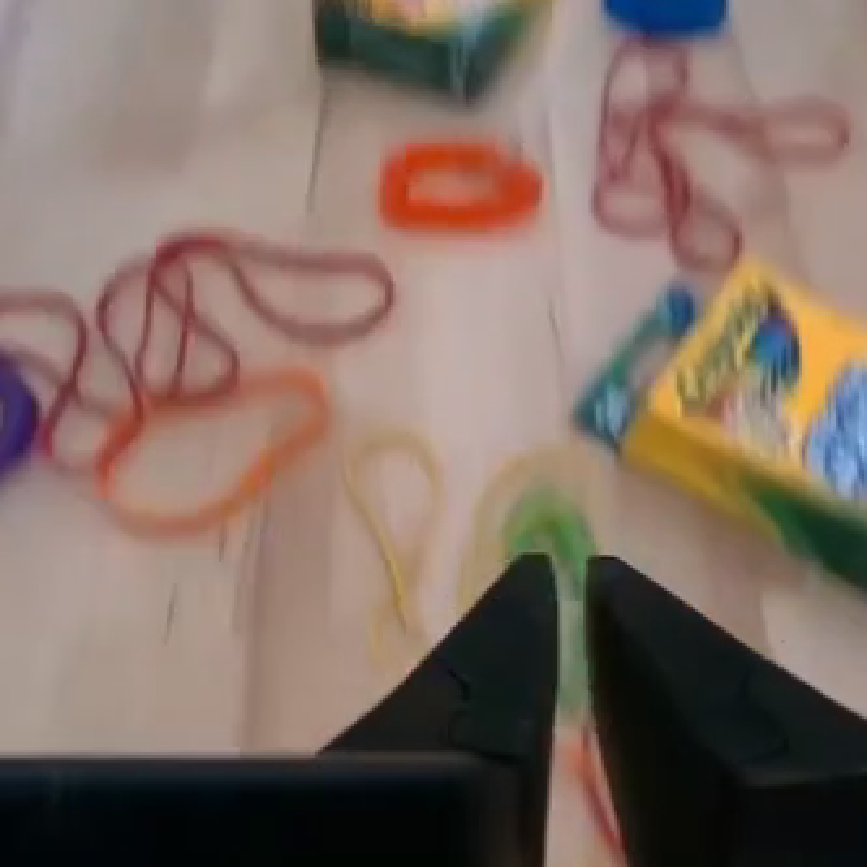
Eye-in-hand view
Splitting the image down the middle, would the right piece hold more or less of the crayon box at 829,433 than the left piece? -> more
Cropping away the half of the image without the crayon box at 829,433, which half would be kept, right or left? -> right
